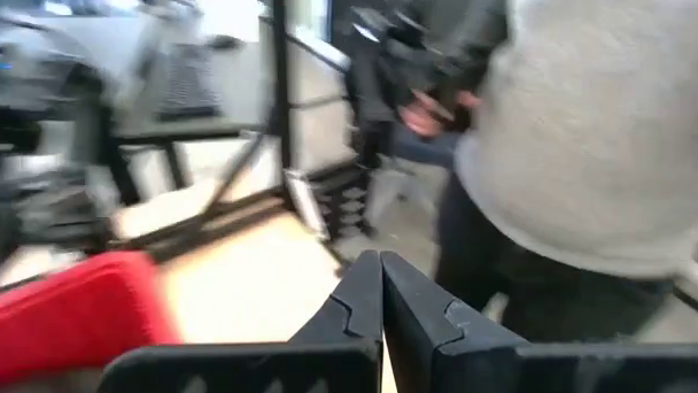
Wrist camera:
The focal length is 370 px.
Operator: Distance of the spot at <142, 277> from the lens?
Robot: 42.6 centimetres
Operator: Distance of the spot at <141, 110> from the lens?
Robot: 93.9 centimetres
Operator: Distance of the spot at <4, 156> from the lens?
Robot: 34.5 centimetres
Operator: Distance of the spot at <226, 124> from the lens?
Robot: 92.6 centimetres
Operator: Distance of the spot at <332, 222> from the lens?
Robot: 90.3 centimetres
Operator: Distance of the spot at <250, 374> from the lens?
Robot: 3.6 centimetres
